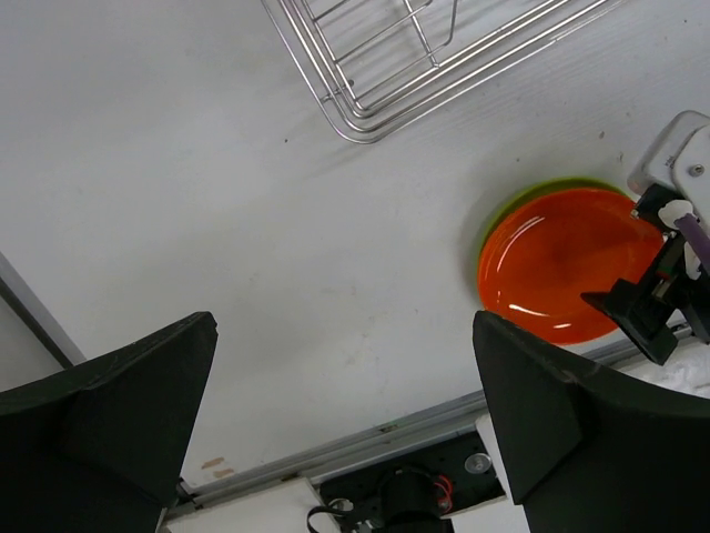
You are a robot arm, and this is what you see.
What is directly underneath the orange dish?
A green dish is under the orange one.
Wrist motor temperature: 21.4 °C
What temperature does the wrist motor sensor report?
21.4 °C
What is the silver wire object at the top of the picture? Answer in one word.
Rack
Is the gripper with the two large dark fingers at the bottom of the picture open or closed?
It is open.
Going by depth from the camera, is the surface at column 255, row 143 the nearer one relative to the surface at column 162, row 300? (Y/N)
Y
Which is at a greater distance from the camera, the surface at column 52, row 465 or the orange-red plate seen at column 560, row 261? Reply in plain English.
It's the orange-red plate seen at column 560, row 261.
